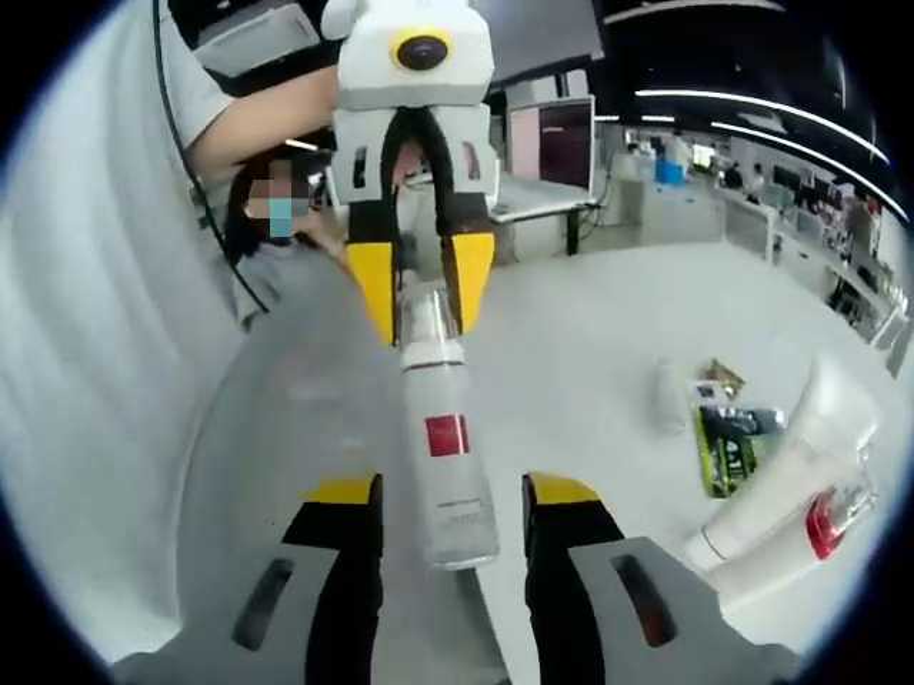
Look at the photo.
Which is longer when measured in real life, the small red label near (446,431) or the white tube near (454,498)?
the white tube
How must the white tube near (454,498) translate in the camera frame (left/right, up/down, forward/back) to arrive where the small red label near (446,431) is?
left by 0.3 cm / up by 2.2 cm / forward by 1.2 cm
